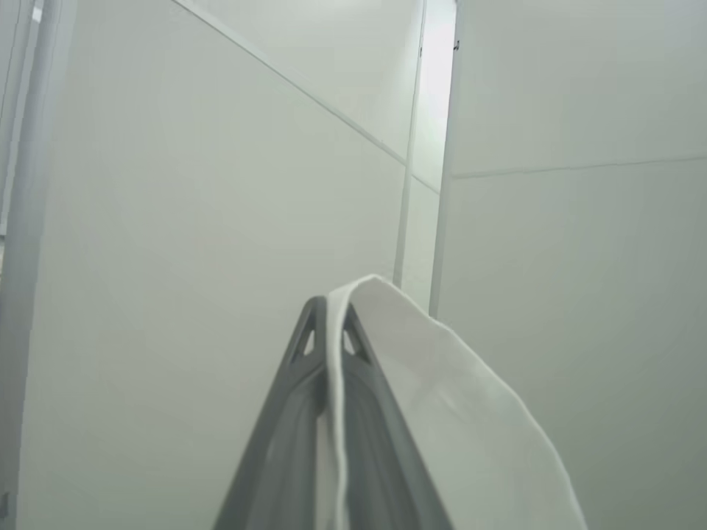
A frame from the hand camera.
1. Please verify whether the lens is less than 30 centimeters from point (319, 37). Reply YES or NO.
NO
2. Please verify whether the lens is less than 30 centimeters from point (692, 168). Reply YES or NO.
NO
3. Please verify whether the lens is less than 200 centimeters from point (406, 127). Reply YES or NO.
YES
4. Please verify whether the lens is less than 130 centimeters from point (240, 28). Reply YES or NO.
YES
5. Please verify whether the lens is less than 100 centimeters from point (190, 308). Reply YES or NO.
YES
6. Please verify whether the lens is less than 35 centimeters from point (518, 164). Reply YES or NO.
NO
